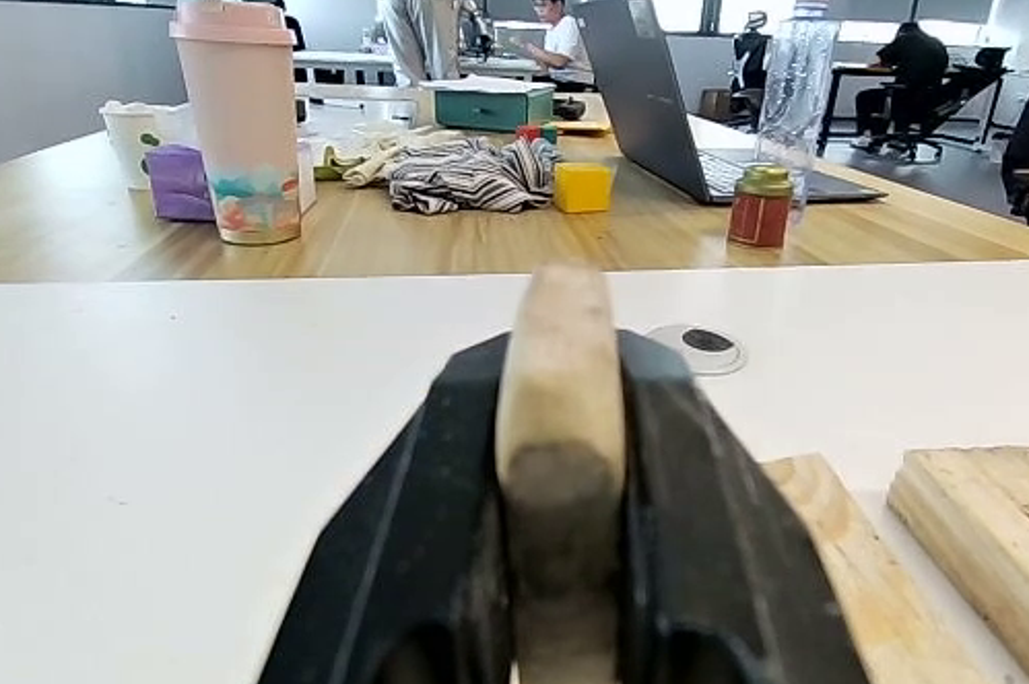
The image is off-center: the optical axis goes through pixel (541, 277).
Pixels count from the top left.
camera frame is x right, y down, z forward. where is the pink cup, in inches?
(-7.6, -4.2, 15.4)
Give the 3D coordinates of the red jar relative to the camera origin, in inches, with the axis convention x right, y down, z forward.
(6.1, -2.4, 18.1)
